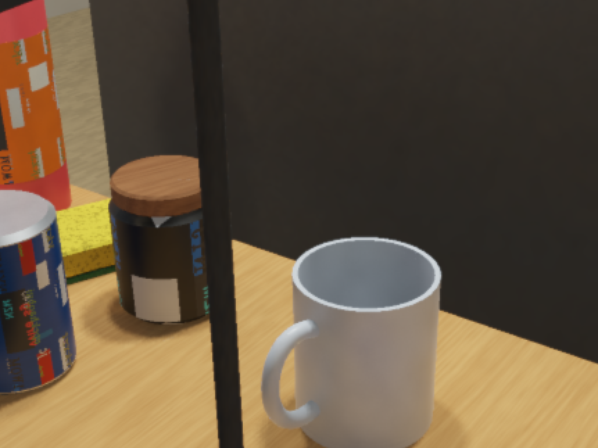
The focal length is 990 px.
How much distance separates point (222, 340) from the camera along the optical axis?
44.5cm

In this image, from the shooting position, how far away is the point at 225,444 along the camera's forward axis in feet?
1.55

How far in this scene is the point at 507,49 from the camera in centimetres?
74.9

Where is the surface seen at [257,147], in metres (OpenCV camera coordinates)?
(-0.039, -0.072, 0.942)

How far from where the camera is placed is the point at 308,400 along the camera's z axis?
56.4 centimetres

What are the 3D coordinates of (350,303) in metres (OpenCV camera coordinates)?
(0.032, 0.049, 0.607)

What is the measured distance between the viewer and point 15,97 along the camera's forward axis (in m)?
0.78

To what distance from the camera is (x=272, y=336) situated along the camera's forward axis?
67.2 centimetres

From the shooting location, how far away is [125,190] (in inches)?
25.56

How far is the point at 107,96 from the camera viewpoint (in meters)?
1.04

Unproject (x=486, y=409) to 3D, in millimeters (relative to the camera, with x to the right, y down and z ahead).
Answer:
(113, 112, 596)

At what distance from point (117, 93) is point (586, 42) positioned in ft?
1.67

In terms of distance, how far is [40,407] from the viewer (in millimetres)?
607
